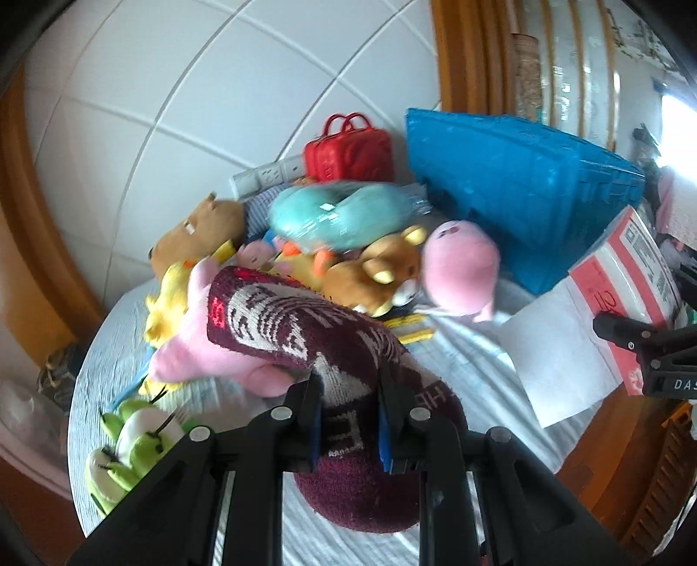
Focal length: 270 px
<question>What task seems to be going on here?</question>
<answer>The gripper seems to be picking up or moving a knitted item over the bed.</answer>
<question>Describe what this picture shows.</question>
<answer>A black gripper holds a maroon and white knitted item over a bed with a pale sheet, where stuffed toys, a red bag and a blue plastic container sit in front of a padded white headboard.</answer>
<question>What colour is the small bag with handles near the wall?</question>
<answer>The small bag with handles is red.</answer>
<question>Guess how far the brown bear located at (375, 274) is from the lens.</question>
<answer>Approx. 36.2 centimetres</answer>
